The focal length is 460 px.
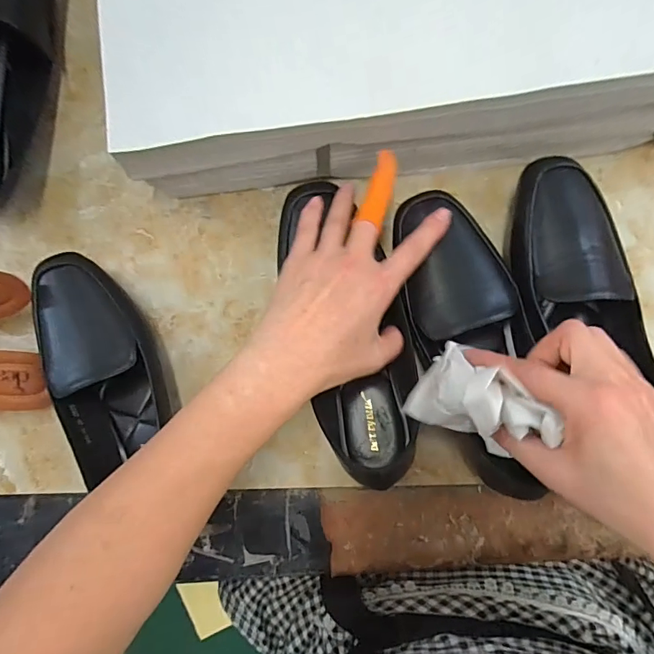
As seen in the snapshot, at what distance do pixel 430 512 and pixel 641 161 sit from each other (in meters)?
0.34

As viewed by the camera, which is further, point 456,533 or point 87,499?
point 456,533

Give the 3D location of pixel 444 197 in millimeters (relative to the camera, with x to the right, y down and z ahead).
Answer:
(91, -96, 366)

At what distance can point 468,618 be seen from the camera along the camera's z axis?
1.055ft

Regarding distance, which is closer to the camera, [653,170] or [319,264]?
[319,264]

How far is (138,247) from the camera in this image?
0.43 metres

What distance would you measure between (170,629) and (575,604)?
3.539 ft

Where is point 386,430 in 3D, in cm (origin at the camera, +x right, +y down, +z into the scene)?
(4.8, 8.4, 35.6)

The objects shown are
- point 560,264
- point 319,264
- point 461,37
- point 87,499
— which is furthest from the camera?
point 461,37

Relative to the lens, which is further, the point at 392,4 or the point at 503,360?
the point at 392,4

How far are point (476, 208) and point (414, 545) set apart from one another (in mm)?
291

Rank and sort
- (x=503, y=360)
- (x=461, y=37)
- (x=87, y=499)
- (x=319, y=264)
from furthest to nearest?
(x=461, y=37) > (x=319, y=264) > (x=503, y=360) > (x=87, y=499)

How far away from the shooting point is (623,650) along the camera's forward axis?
32.4 cm

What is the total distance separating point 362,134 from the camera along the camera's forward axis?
365 mm

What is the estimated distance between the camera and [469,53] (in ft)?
1.28

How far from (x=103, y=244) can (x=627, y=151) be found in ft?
1.50

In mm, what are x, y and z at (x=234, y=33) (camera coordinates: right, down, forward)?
(-71, -225, 394)

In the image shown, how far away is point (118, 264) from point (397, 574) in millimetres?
379

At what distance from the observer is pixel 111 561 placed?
227mm

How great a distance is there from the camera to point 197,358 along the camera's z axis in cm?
40.8

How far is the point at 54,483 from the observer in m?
0.41

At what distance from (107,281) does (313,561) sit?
295mm

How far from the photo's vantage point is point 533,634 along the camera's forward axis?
30.8 centimetres
